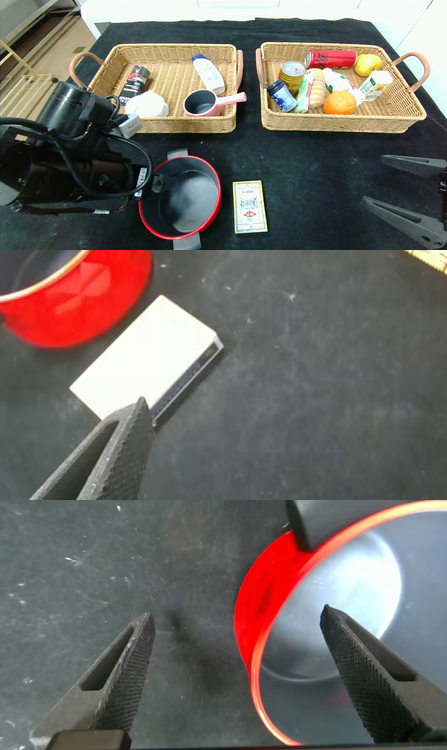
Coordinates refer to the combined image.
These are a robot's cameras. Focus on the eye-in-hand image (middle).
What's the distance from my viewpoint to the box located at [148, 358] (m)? 0.302 m
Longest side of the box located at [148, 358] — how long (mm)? 96 mm
